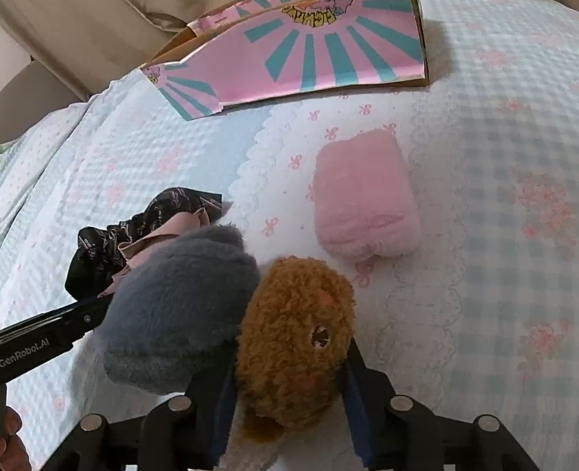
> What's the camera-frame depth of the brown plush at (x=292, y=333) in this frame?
9.5 centimetres
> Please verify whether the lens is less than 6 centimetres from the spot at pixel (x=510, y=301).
No
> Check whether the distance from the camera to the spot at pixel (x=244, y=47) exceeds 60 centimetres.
No
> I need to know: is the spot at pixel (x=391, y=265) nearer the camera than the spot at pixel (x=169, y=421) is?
No
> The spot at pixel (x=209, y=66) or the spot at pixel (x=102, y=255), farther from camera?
The spot at pixel (x=209, y=66)
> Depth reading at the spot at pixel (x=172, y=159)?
32.8 centimetres
